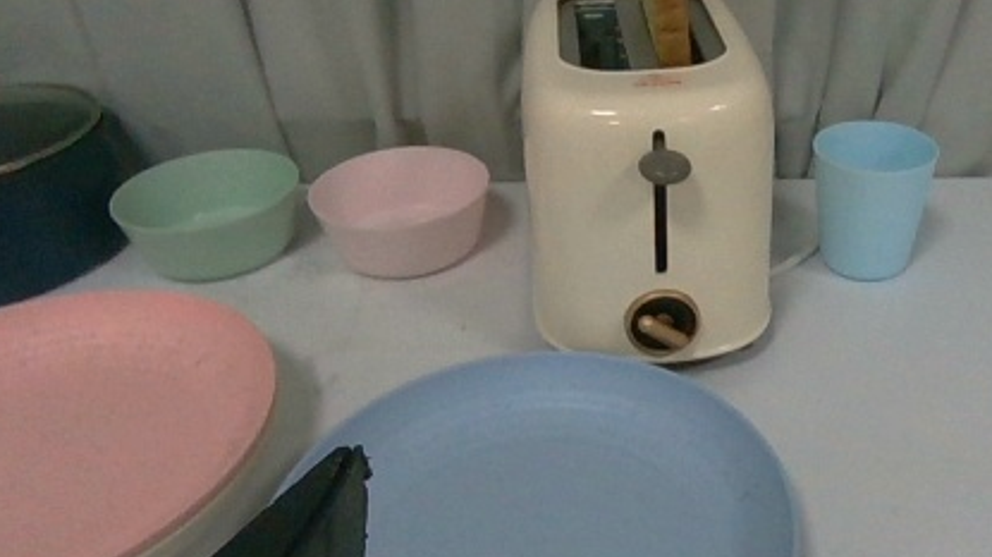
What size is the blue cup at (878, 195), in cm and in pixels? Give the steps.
Actual size ~ 10.5 cm
Edges: (874, 120), (883, 277)
Size in the image = sqrt((883 - 874)**2 + (277 - 120)**2) = 157 px
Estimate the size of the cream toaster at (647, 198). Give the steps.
Actual size ~ 18.3 cm
Edges: (647, 34), (647, 359)
Size in the image = 359 - 34 = 325 px
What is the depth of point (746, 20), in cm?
63.0
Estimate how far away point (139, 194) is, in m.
0.647
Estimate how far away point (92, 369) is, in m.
0.541
